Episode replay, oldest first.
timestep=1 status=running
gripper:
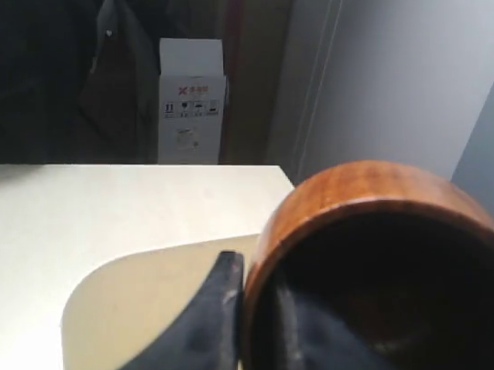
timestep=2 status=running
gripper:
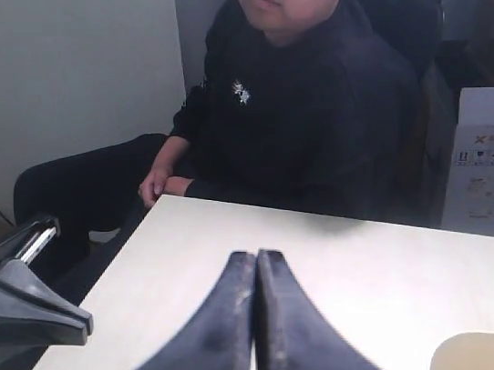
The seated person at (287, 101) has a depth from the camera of 74 cm.
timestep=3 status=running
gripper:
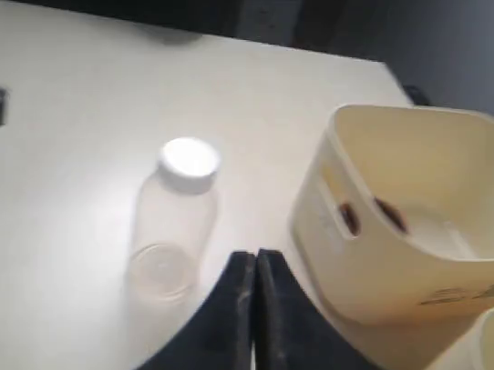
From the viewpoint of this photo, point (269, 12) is 151 cm away.
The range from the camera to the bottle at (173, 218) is 32 cm.
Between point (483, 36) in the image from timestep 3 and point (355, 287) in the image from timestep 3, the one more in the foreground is point (355, 287) in the image from timestep 3.
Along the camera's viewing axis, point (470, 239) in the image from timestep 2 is 70 cm out.
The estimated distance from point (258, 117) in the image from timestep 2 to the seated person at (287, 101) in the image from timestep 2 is 8 cm.
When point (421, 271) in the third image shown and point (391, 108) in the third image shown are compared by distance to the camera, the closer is point (421, 271) in the third image shown.
